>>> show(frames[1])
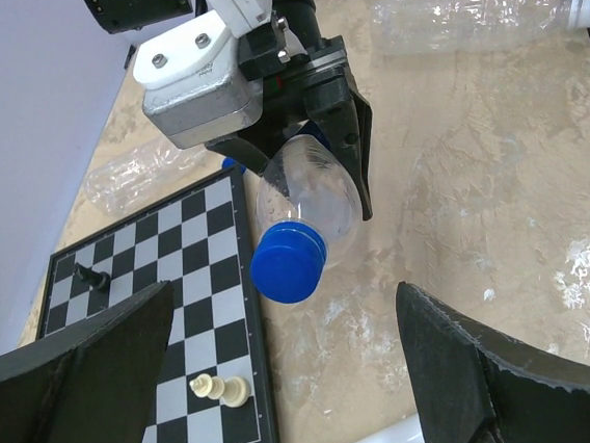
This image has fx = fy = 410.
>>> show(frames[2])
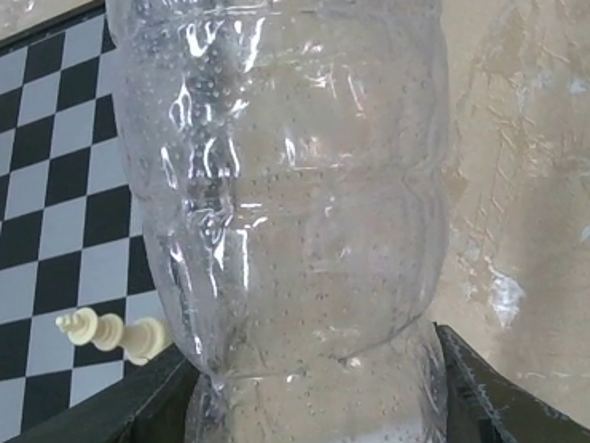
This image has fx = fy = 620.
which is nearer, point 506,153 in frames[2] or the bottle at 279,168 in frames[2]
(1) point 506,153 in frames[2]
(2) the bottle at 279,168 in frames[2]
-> 2
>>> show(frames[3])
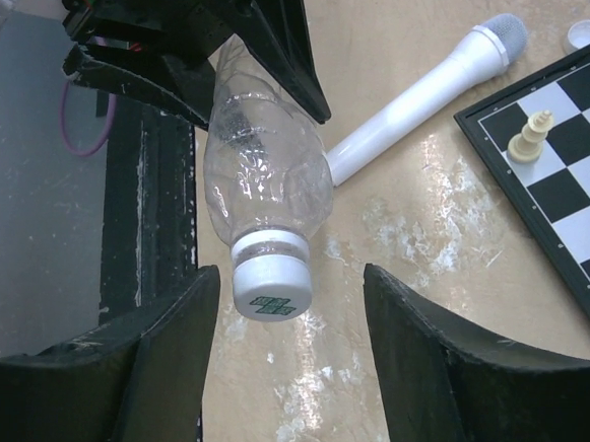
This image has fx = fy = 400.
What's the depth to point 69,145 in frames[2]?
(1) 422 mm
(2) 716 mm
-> 1
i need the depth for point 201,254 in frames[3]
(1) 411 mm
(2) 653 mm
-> 1
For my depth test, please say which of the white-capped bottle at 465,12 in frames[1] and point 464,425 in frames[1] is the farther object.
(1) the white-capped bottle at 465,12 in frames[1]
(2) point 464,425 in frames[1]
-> 1
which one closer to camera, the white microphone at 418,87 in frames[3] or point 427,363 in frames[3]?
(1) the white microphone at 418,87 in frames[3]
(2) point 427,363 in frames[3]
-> 2
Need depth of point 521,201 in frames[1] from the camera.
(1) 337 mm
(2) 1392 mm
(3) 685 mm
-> 1
